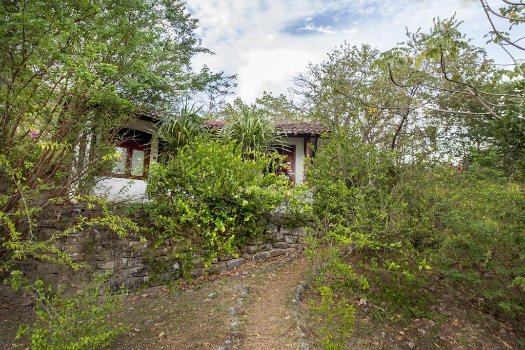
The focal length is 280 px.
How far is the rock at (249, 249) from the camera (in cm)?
619.9
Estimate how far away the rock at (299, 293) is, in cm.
455.7
